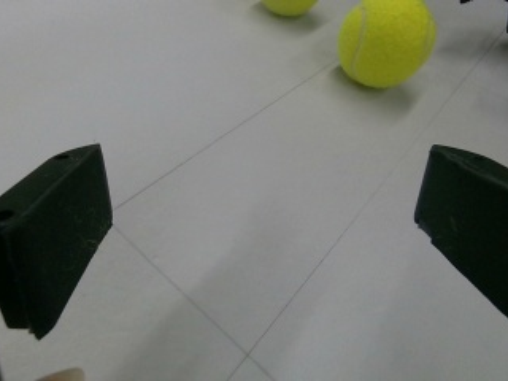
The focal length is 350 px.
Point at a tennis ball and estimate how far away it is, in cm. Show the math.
Position in the image: (388, 32)
Edges: (338, 44), (432, 44)
Apparent span = 432 - 338 = 94 px
True span: about 6.3 cm
Distance = focal length * true span / apparent span = 350 * 6.3 / 94 = 23.5 cm
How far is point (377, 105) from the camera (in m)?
0.261
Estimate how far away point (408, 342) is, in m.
0.149
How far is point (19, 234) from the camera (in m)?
0.060
